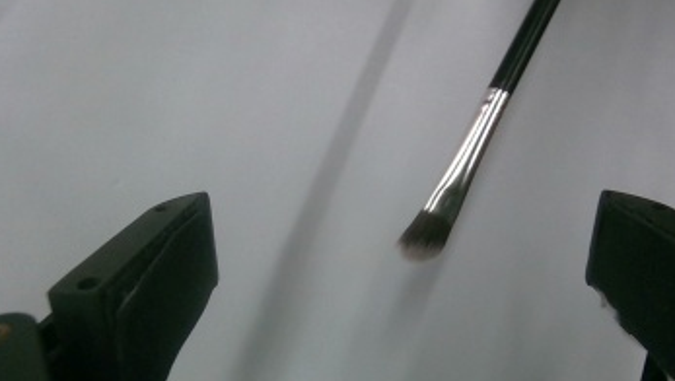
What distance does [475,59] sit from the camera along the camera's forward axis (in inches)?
7.61

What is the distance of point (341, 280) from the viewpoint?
0.17m

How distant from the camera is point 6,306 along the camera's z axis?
0.506ft

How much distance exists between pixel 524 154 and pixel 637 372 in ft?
0.33

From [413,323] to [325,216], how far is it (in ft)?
0.18

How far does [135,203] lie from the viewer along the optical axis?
16.6 centimetres

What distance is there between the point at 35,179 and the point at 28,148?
1.3 centimetres

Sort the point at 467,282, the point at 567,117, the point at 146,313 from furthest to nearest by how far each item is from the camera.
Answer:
the point at 567,117 > the point at 467,282 > the point at 146,313

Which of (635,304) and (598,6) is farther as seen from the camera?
(598,6)

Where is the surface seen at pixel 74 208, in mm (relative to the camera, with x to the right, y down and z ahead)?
(-99, 7, 164)

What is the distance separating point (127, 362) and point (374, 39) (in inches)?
6.53

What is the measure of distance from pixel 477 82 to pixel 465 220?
0.07m

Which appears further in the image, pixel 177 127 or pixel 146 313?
pixel 177 127

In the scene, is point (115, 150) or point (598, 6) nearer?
point (115, 150)

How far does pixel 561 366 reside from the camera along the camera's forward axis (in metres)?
0.17

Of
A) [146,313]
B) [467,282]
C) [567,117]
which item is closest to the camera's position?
[146,313]

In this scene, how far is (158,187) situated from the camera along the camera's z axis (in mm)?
168

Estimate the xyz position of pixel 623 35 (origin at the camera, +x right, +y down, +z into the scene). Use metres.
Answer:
(0.145, -0.078, 0.204)

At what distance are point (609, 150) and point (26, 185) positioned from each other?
24.5 cm

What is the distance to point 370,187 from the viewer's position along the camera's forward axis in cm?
17.5

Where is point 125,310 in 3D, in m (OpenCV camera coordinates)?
(-0.031, 0.017, 0.063)

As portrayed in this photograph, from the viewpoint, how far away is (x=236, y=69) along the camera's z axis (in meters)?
0.18

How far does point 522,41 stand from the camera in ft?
0.64
